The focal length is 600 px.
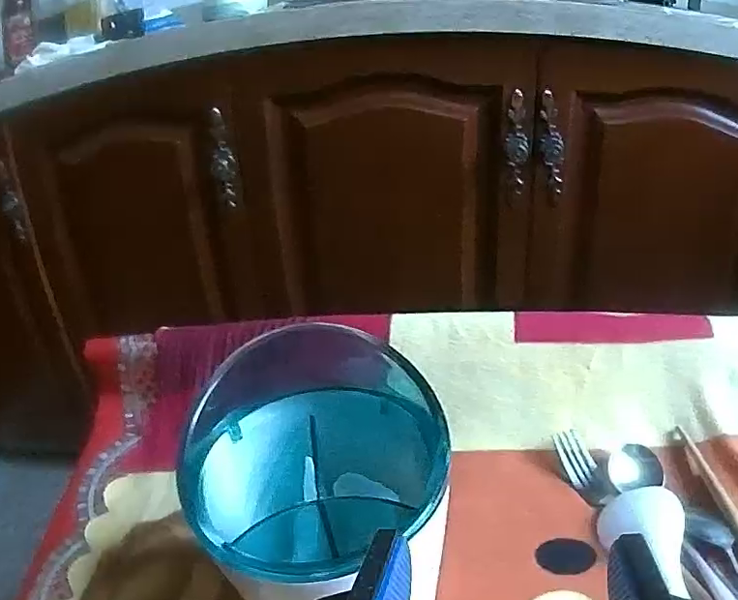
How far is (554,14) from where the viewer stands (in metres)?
0.646

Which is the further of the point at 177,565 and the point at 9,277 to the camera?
the point at 9,277

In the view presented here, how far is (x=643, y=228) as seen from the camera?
78.3 centimetres

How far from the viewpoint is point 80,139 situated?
0.815m

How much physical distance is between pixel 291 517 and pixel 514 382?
0.748 feet

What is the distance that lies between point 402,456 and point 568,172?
1.964 feet

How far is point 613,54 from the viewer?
0.671 meters

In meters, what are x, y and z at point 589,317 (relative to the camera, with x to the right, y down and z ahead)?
(0.169, 0.011, 0.438)

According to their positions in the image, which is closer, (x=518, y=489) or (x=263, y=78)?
(x=518, y=489)

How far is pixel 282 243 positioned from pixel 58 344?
495 millimetres

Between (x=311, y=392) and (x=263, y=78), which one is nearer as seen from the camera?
(x=311, y=392)

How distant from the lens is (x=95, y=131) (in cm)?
80.7

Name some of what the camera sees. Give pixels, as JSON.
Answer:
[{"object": "utensil holder", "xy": [315, 488]}]

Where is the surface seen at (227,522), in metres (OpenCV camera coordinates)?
(-0.066, 0.095, 0.248)

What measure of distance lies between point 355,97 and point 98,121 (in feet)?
1.268

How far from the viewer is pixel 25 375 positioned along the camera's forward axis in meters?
1.057

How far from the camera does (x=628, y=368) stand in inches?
16.22

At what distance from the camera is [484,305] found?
881 millimetres
